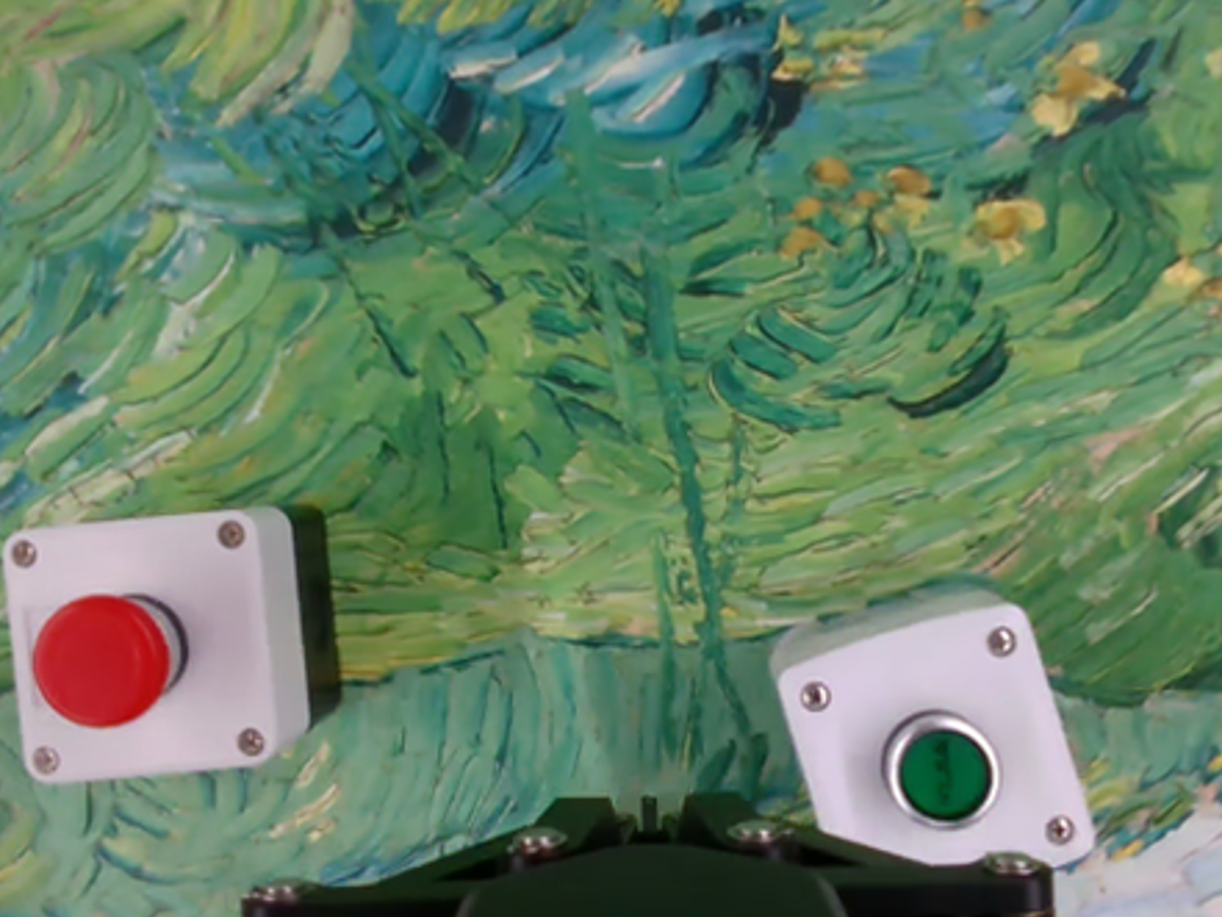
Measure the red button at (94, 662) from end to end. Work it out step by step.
Actual span ≈ 3.6 cm
Opposite edges: (34, 662), (178, 662)
Span in the image = 178 - 34 = 144 px
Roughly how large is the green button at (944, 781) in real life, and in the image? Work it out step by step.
Actual span ≈ 2.4 cm
Opposite edges: (944, 729), (944, 821)
Span in the image = 821 - 729 = 92 px
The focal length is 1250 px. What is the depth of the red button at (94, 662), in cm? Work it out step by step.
Distance from the camera = focal length · actual span / span in the image = 1250 · 3.6 / 144 = 31.2 cm
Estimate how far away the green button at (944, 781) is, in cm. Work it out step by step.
Distance from the camera = focal length · actual span / span in the image = 1250 · 2.4 / 92 = 32.6 cm
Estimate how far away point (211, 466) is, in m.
0.421
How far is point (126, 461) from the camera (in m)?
0.422
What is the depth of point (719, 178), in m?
0.413
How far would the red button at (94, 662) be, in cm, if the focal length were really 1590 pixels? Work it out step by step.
Distance from the camera = focal length · actual span / span in the image = 1590 · 3.6 / 144 = 39.8 cm
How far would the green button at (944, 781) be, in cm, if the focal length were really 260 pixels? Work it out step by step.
Distance from the camera = focal length · actual span / span in the image = 260 · 2.4 / 92 = 6.8 cm
